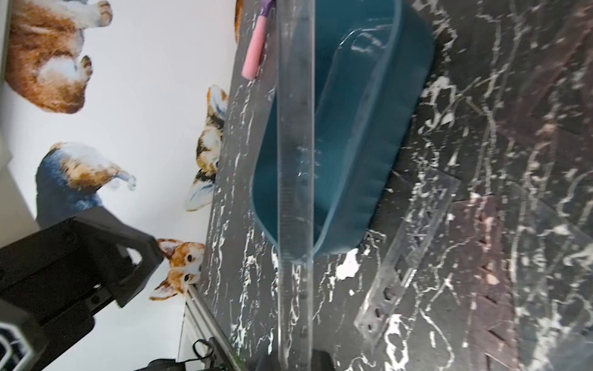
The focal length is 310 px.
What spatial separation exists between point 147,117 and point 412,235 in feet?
2.084

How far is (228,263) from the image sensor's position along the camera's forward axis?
0.608 meters

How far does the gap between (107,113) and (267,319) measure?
0.526 metres

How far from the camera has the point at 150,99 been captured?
27.20 inches

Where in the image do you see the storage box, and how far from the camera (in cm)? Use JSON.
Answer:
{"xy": [395, 120], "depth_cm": 26.2}

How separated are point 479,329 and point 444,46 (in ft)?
0.692

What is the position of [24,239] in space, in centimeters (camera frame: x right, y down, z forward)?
(-16.8, 3.1, 18.8)

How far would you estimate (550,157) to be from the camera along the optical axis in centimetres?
19.3

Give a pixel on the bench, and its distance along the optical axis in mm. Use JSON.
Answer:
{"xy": [580, 58], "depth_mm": 187}

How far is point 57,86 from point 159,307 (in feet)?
1.633

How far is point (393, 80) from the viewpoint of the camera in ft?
0.787

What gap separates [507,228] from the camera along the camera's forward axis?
0.681 ft

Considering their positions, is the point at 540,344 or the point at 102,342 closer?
the point at 540,344

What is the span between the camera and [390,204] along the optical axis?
0.293 metres

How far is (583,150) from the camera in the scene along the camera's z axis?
0.180 metres

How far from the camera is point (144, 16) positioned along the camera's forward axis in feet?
2.190

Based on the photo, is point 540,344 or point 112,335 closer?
point 540,344

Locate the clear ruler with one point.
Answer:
(296, 106)

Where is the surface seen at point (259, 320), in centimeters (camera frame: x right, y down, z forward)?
(-5.8, 19.6, 47.5)

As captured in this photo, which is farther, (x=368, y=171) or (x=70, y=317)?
(x=368, y=171)
